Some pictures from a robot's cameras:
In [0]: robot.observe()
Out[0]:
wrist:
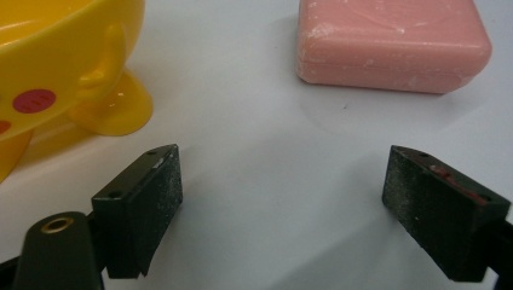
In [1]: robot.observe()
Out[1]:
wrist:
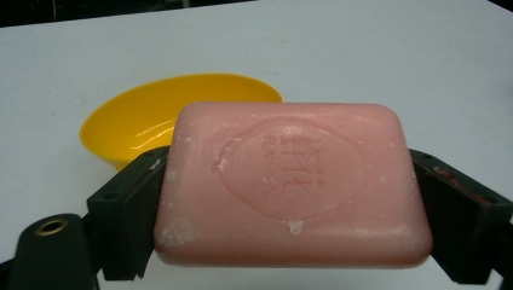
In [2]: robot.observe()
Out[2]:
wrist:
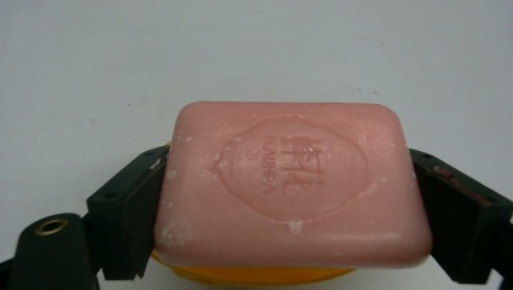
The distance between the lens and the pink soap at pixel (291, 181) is 7 cm.
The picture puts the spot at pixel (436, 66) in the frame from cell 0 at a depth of 11 cm.
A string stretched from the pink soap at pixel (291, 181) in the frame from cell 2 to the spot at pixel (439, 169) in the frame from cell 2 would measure 4 cm.
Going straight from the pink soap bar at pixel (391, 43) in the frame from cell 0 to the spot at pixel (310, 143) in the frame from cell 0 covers 5 cm.
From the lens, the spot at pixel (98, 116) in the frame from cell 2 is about 19 cm away.
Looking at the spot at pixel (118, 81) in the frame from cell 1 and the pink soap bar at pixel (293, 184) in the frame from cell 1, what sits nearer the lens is the pink soap bar at pixel (293, 184) in the frame from cell 1.
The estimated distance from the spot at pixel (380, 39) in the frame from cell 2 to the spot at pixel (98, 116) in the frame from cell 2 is 26 cm.
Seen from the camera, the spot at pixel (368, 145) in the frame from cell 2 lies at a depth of 7 cm.
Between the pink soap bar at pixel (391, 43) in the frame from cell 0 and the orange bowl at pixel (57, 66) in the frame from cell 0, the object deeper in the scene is the pink soap bar.
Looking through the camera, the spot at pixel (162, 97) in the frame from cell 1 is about 19 cm away.
